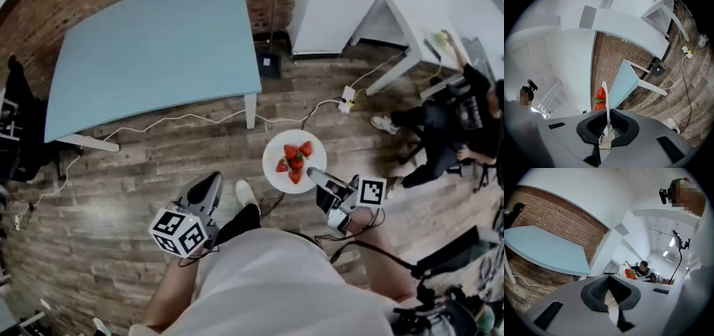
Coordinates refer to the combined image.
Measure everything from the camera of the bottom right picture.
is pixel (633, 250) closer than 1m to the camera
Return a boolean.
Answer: false
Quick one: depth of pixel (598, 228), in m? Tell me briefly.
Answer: The camera is separated from pixel (598, 228) by 1.06m.
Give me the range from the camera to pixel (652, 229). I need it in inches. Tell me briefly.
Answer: Measured from the camera, pixel (652, 229) is 82in away.
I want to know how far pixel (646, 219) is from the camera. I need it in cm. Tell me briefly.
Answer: Measured from the camera, pixel (646, 219) is 185cm away.
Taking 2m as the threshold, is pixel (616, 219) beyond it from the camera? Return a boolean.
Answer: false
